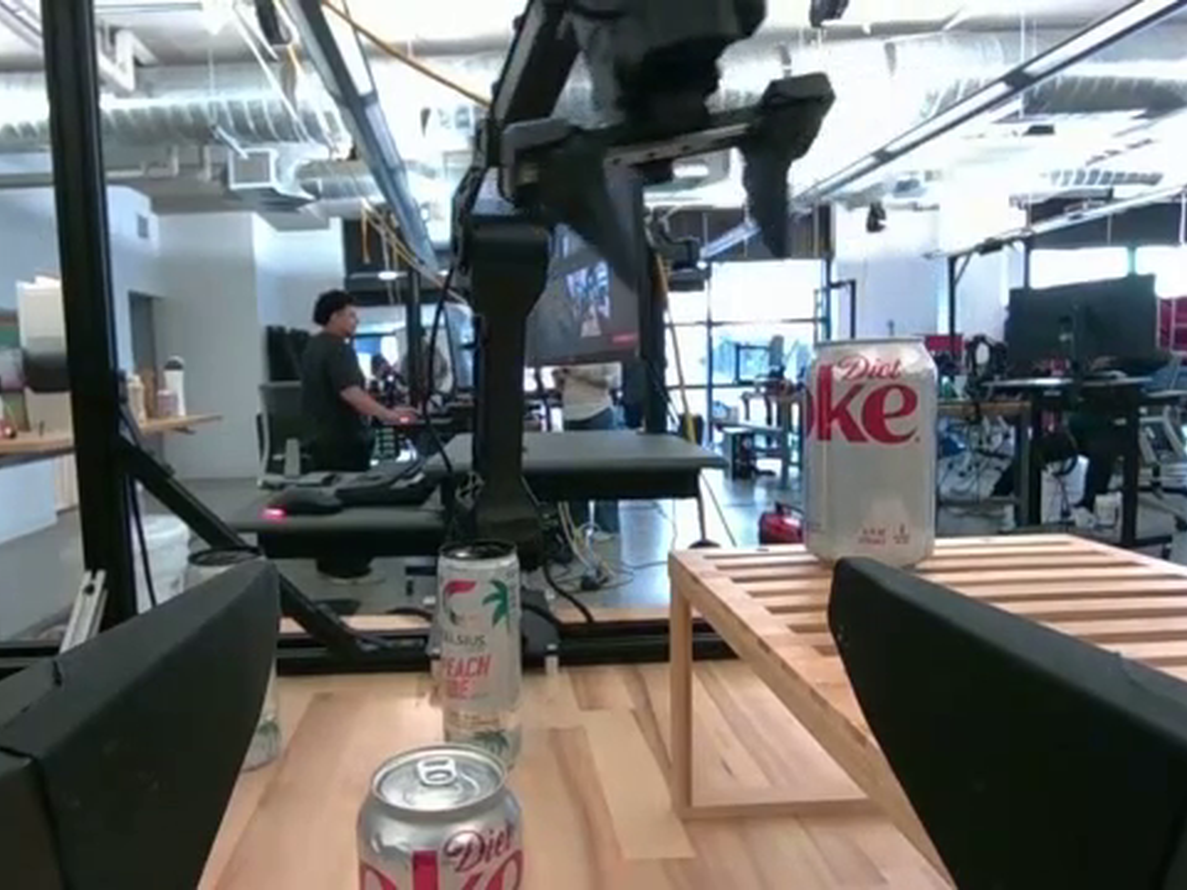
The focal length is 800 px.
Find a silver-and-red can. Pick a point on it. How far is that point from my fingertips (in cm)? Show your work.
Where the fingertips would meet: at (564, 586), depth: about 10.9 cm
Silver-and-red can: at (441, 814), depth: about 29.3 cm
Forward = object depth - fingertip depth = 29.3 - 10.9 = 18.4 cm
Right of the fingertips: about -2.8 cm
Down from the fingertips: about 11.6 cm
Total distance = sqrt(forward^2 + right^2 + down^2) = sqrt(18.4^2 + (-2.8)^2 + 11.6^2) = 21.9 cm
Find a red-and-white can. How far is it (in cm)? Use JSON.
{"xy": [871, 409], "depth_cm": 42.1}
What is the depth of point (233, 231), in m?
5.123
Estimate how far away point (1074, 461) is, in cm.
377.6
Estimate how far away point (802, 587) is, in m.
0.388
